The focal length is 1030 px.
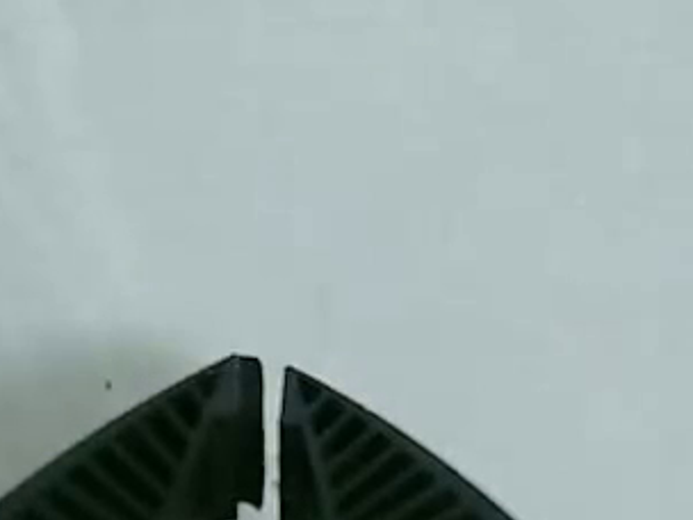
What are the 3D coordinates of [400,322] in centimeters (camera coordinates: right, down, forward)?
(0.8, 0.9, 14.6)

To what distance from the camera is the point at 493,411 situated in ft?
0.48

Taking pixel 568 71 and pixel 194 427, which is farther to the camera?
pixel 568 71

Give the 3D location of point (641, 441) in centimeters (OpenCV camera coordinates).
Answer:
(4.2, 2.6, 15.0)

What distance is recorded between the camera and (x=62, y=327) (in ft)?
0.45

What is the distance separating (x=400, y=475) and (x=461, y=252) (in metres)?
0.05

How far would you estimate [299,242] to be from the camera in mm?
144

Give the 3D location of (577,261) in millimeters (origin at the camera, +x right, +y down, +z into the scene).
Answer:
(34, 0, 151)

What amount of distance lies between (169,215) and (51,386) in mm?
28

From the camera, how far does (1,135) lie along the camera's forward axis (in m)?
0.14

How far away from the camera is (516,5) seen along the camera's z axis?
0.15 m

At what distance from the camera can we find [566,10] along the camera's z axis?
0.16 meters

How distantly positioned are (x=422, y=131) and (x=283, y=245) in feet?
0.09

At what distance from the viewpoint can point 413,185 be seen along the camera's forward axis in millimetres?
148

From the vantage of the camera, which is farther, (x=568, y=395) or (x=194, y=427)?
(x=568, y=395)

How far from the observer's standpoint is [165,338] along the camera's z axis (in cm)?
14.0

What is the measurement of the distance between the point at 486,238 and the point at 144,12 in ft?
0.19

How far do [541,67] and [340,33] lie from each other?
0.03 meters

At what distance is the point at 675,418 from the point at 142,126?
8.7cm

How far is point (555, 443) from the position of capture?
14.8 cm
